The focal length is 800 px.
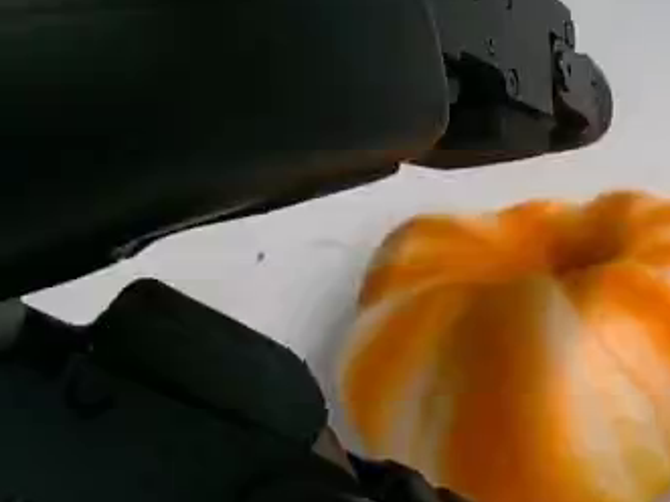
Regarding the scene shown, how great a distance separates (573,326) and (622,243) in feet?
0.13

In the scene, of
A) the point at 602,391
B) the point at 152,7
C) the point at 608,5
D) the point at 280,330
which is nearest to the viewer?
the point at 152,7

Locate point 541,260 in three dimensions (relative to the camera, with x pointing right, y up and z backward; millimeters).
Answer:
(55, -2, -210)

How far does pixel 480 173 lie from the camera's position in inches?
10.85

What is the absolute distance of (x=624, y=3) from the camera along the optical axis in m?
0.31

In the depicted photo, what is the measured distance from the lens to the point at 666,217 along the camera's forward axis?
7.83 inches

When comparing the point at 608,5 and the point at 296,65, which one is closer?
the point at 296,65

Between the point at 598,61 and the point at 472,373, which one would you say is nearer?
the point at 472,373

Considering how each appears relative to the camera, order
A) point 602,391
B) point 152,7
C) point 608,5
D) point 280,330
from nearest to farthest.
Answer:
point 152,7
point 602,391
point 280,330
point 608,5

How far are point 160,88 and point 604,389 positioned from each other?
0.425ft

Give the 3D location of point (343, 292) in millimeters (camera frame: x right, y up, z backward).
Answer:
(3, -14, -264)

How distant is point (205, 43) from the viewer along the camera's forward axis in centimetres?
6.6

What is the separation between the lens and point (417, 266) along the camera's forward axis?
214 mm

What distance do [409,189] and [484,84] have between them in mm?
161

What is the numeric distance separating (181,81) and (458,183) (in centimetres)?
21.9

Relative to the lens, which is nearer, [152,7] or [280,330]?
[152,7]

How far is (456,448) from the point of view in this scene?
0.17 metres

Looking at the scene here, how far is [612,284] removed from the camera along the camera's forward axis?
177mm

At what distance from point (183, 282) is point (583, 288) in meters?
0.16

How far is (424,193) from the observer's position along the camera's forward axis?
0.28m

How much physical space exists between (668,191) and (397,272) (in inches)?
3.73

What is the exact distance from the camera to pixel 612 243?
20.1 centimetres

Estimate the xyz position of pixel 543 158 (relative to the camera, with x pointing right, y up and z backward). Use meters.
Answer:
(0.071, 0.032, -0.270)
